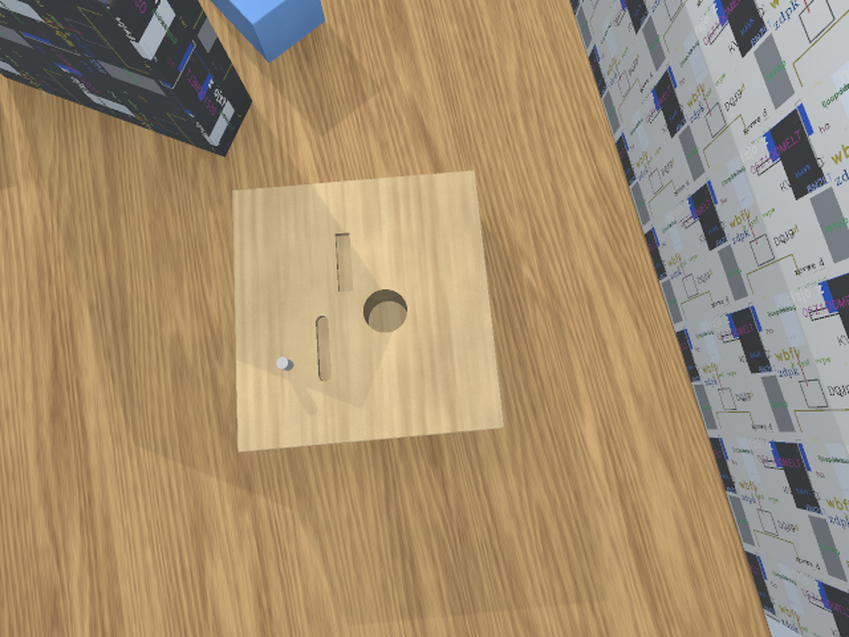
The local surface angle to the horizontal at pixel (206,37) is 90 deg.
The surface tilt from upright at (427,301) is 90 deg.
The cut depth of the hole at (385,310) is 3 cm.
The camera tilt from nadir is 11 deg.
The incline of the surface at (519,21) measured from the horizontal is 0 deg.
